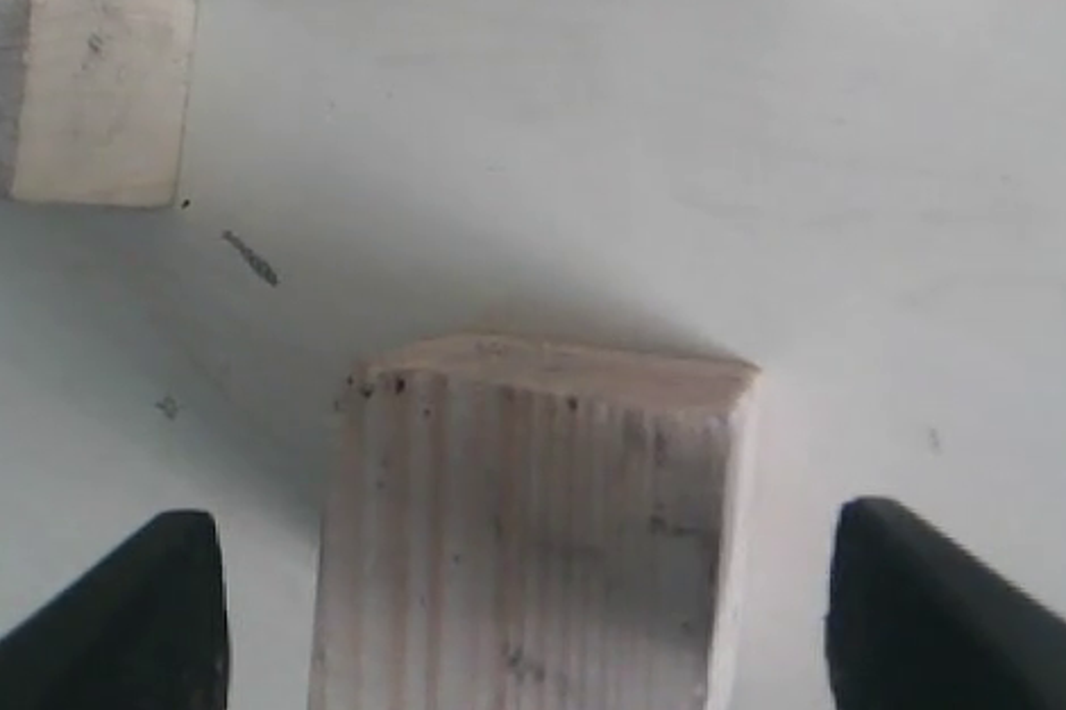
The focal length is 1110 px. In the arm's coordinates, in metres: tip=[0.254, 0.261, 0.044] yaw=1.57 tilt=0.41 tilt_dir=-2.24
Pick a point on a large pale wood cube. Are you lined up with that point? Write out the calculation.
Large pale wood cube: at (5, 64)
Where the gripper would land: (557, 553)
Gap right in the picture ≈ -0.090 m
Gap up in the picture ≈ 0.059 m
Picture right, in the arm's axes = (cos(yaw), sin(yaw)) = (cos(1.57), sin(1.57)) = (0.001, 1.000)
Picture up, in the arm's axes = (-sin(yaw), cos(yaw)) = (-1.000, 0.001)
Move = gap right · picture right + gap up · picture up = -0.090 · (0.001, 1.000) + 0.059 · (-1.000, 0.001) = (-0.059, -0.090) m
Goal = tip + move = (0.254, 0.261) + (-0.059, -0.090) = (0.195, 0.171) m
Distance to move = √((-0.059)² + (-0.090)²) = 0.108 m
Lined up (within 0.02 m)? 0.108 ≥ 0.02, so no
